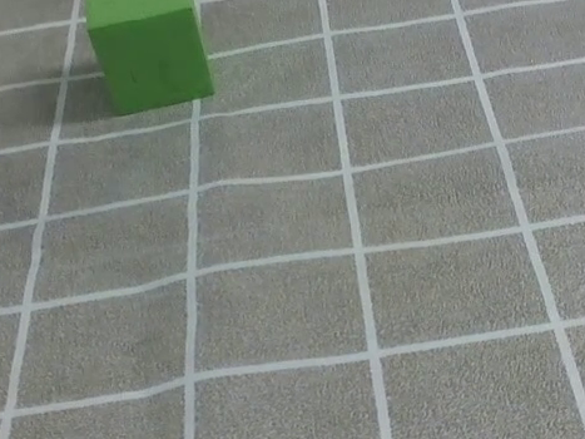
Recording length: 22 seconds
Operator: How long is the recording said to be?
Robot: 22 seconds
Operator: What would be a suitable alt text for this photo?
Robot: A green block sits on a grey surface with a white grid pattern.
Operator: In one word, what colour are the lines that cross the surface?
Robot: White
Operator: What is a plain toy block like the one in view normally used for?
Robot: It is normally used for stacking and building.
Operator: How far is the green cube at x=149, y=37 away from pixel x=580, y=190 (centimetres)? Digits only.
Robot: 14.9
